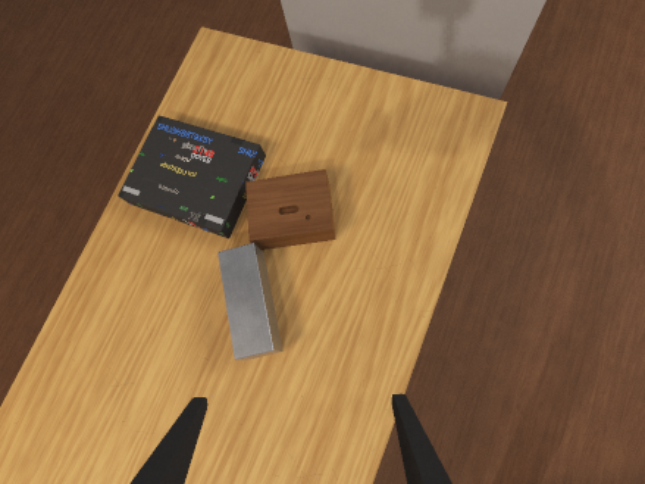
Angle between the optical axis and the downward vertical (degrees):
20
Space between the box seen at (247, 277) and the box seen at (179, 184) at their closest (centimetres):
3.3
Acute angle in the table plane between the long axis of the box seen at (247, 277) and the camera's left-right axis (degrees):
77
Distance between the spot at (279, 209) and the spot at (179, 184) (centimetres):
15.4
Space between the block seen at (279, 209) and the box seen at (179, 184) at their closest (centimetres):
1.0
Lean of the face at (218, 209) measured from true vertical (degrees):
90
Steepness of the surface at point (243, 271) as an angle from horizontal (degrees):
0
